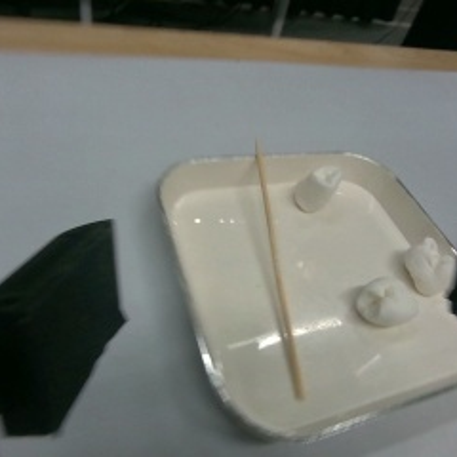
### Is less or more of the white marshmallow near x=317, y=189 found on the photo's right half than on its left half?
more

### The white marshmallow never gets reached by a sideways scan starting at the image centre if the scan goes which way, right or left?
left

